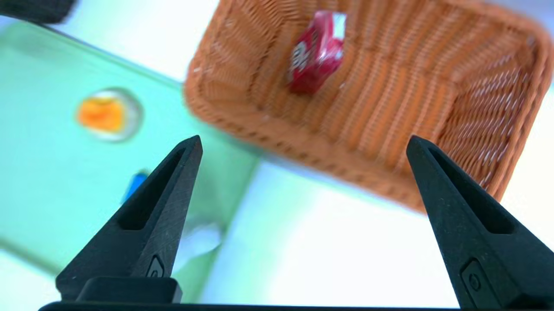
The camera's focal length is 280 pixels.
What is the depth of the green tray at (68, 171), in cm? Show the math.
Real size ≈ 27.0 cm
Edge pixels: (56, 272), (141, 68)
Size in pixels = √((141 − 56)² + (272 − 68)²) = 221 px
Depth = focal length × real size / size in pixels = 280 × 27.0 / 221 = 34.2 cm
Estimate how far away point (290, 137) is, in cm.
26.5
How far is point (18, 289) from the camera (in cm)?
33.6
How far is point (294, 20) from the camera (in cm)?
33.7
